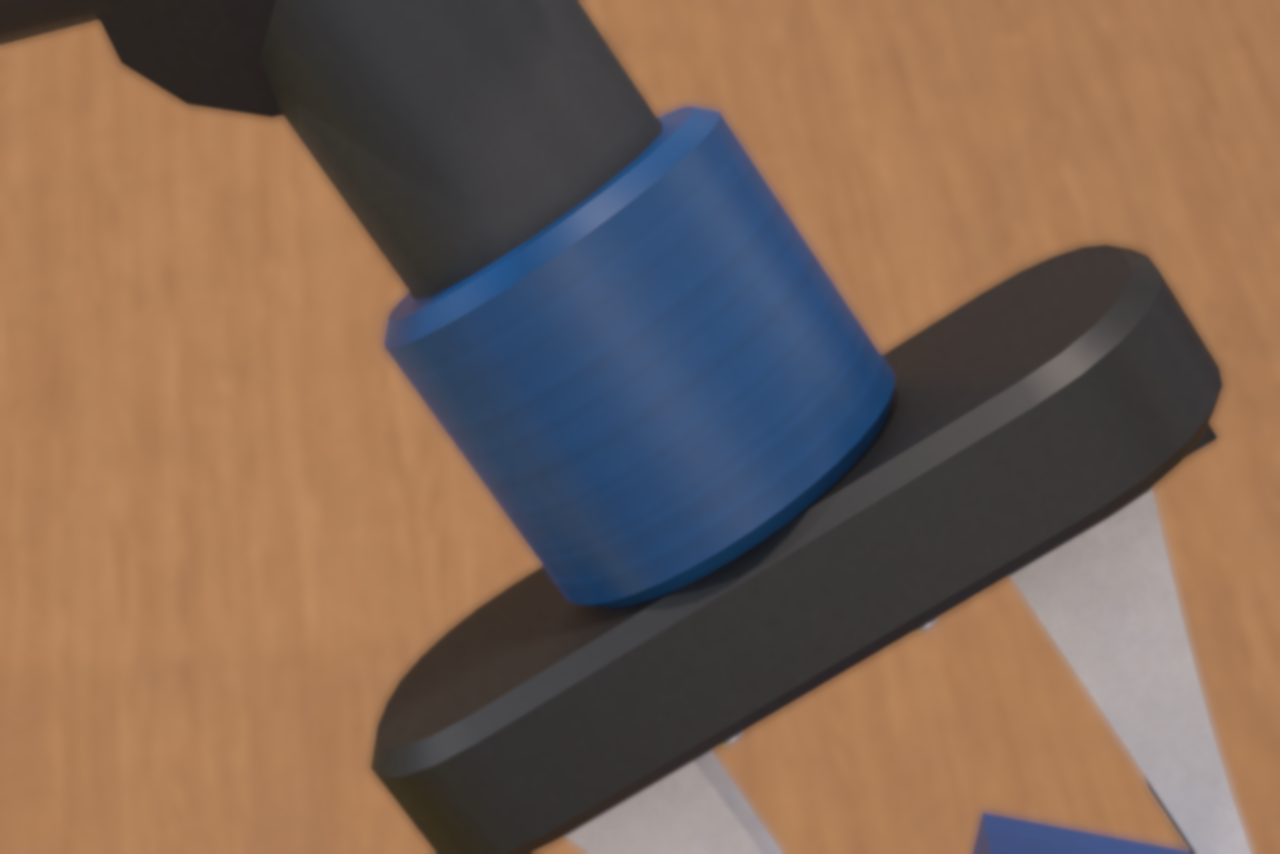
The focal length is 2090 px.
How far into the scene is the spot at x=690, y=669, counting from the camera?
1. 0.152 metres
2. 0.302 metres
2.
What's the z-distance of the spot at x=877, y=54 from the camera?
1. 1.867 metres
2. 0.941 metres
1.
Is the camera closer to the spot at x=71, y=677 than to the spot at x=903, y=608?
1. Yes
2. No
2.
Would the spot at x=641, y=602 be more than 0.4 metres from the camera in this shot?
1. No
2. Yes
1.
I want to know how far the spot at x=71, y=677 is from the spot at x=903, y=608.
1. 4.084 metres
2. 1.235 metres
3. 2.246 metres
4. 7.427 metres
2.
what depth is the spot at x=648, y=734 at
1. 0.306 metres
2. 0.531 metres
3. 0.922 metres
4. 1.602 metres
1.
